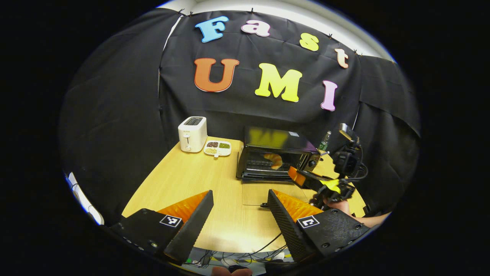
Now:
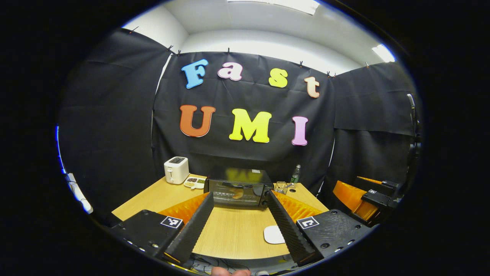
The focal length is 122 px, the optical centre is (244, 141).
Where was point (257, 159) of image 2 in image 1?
[285, 119]
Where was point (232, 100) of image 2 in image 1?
[259, 54]
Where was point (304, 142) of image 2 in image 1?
[333, 108]
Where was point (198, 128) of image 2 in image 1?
[217, 82]
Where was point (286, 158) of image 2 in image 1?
[313, 121]
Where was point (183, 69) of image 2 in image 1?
[197, 26]
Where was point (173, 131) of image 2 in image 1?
[186, 87]
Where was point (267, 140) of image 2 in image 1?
[296, 99]
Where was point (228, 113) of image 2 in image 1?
[254, 67]
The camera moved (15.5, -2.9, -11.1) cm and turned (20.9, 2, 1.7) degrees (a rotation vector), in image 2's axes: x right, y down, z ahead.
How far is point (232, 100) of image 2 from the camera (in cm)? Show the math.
Same point in image 1: (259, 54)
Lens distortion: too large to triangulate
Depth by eye ≈ 91.9 cm
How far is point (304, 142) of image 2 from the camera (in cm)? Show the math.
Same point in image 1: (333, 108)
Lens distortion: too large to triangulate
Depth by eye ≈ 98.2 cm
